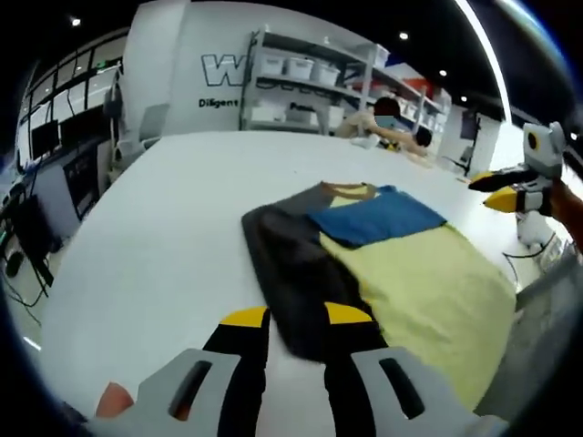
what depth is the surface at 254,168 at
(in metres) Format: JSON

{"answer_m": 0.436}

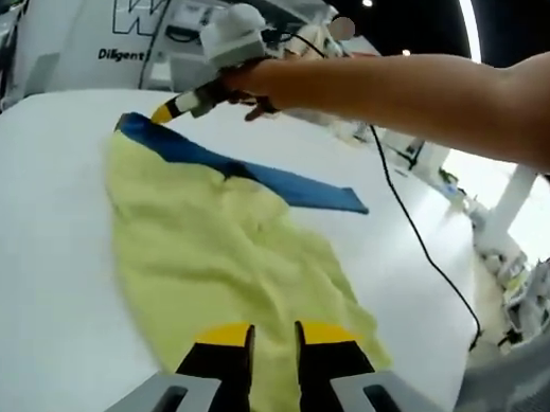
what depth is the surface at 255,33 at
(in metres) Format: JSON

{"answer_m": 0.190}

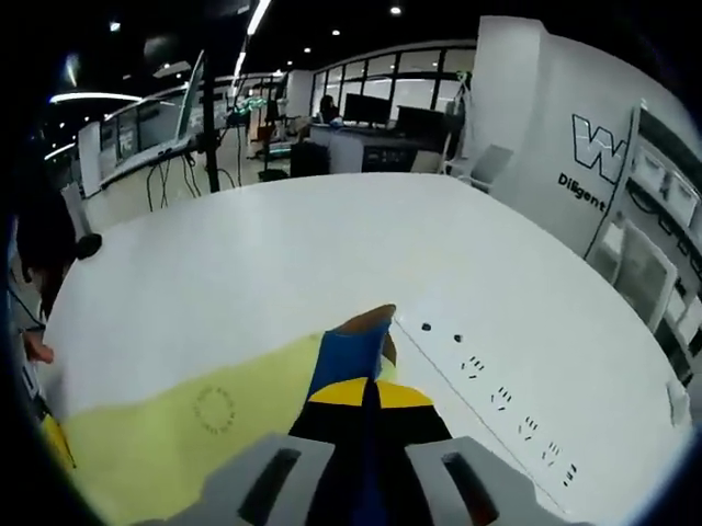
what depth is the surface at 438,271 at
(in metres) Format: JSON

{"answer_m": 0.289}

